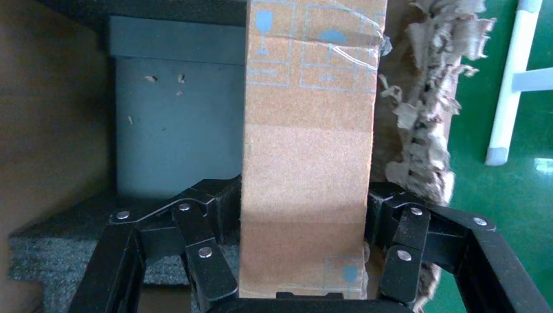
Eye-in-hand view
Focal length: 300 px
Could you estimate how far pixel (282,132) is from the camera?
It's roughly 11.7 cm from the lens.
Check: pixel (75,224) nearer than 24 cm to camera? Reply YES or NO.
NO.
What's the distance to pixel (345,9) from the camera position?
Roughly 11.3 cm.
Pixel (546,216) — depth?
Roughly 111.6 cm.
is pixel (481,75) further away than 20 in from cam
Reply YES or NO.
YES.
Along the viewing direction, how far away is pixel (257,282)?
About 12.2 cm from the camera.
